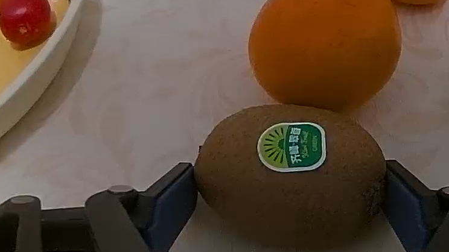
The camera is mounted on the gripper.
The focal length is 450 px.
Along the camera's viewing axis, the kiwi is 5.1 inches out.
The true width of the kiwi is 2.3 inches.
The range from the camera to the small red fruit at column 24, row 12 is 8.2 inches.
